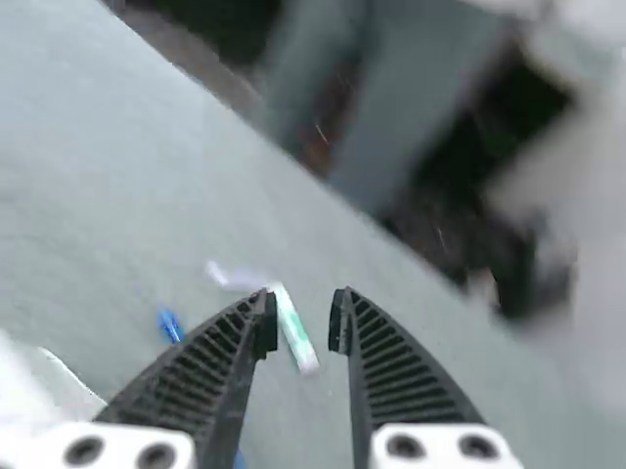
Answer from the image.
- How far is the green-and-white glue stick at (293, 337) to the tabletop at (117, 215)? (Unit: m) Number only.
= 0.216
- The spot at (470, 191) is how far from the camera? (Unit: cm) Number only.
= 168.8
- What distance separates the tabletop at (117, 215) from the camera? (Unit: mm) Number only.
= 452
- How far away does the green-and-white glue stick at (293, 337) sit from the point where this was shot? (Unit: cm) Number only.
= 44.2
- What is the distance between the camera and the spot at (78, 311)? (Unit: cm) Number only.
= 38.7
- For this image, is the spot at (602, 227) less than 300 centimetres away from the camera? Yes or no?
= yes
